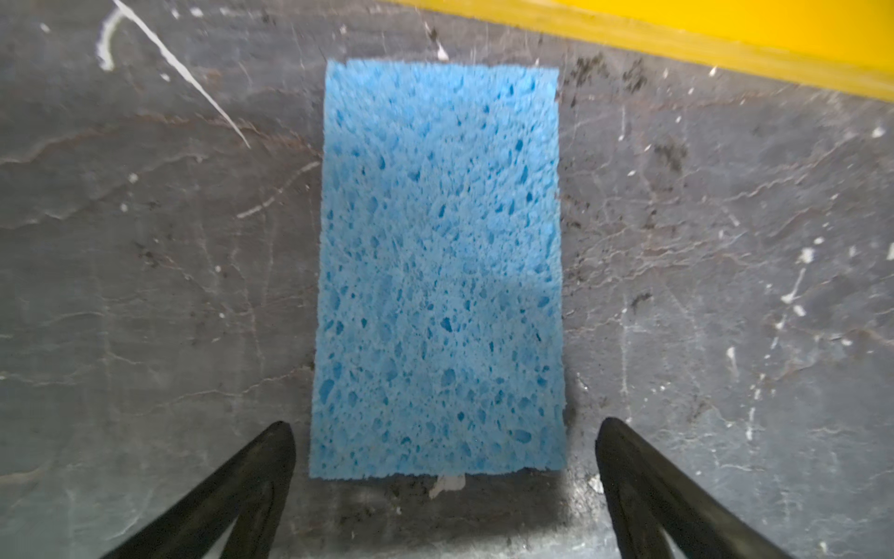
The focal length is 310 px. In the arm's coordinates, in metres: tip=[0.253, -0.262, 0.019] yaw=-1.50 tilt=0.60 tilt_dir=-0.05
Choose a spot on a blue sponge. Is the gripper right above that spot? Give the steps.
Blue sponge: at (439, 383)
Where the gripper would land: (444, 446)
Gap right in the image ≈ -0.002 m
Gap up in the image ≈ 0.018 m
Image right, in the arm's axes = (cos(yaw), sin(yaw)) = (cos(-1.50), sin(-1.50)) = (0.071, -0.997)
Image up, in the arm's axes = (-sin(yaw), cos(yaw)) = (0.997, 0.071)
Move = gap right · image right + gap up · image up = -0.002 · (0.071, -0.997) + 0.018 · (0.997, 0.071) = (0.018, 0.003) m
New position = tip + move = (0.253, -0.262) + (0.018, 0.003) = (0.271, -0.259) m
Length of the move = √(0.018² + 0.003²) = 0.018 m
Lined up (within 0.02 m)? 0.018 < 0.02, so yes
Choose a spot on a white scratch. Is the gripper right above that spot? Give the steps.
White scratch: at (100, 53)
Where the gripper would land: (444, 446)
Gap right in the image ≈ -0.120 m
Gap up in the image ≈ 0.123 m
Image right, in the arm's axes = (cos(yaw), sin(yaw)) = (cos(-1.50), sin(-1.50)) = (0.071, -0.997)
Image up, in the arm's axes = (-sin(yaw), cos(yaw)) = (0.997, 0.071)
Move = gap right · image right + gap up · image up = -0.120 · (0.071, -0.997) + 0.123 · (0.997, 0.071) = (0.114, 0.128) m
New position = tip + move = (0.253, -0.262) + (0.114, 0.128) = (0.367, -0.134) m
Length of the move = √(0.114² + 0.128²) = 0.171 m
Lined up (within 0.02 m)? 0.171 ≥ 0.02, so no
